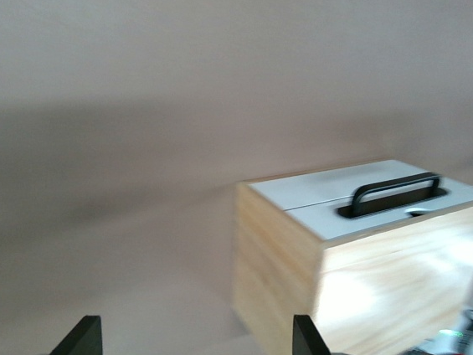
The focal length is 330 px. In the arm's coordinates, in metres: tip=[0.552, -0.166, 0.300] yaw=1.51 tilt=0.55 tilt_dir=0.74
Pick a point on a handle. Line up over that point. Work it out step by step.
Handle: pixel (425, 177)
Spot straight below the gripper: (114, 153)
Offset right in the image ≈ 0.397 m
Offset up in the image ≈ -0.049 m
Image right, in the arm's axes = (cos(yaw), sin(yaw)) = (cos(1.51), sin(1.51)) = (0.061, 0.998)
Image up, in the arm's axes = (-sin(yaw), cos(yaw)) = (-0.998, 0.061)
Move = offset right * image right + offset up * image up = 0.397 * (0.061, 0.998) + (-0.049) * (-0.998, 0.061) = (0.073, 0.393) m
Goal = tip + move = (0.552, -0.166) + (0.073, 0.393) = (0.625, 0.227) m
Length of the move = sqrt(0.073^2 + 0.393^2) = 0.400 m
Lined up before the move (within 0.02 m)? 0.400 >= 0.02, so no
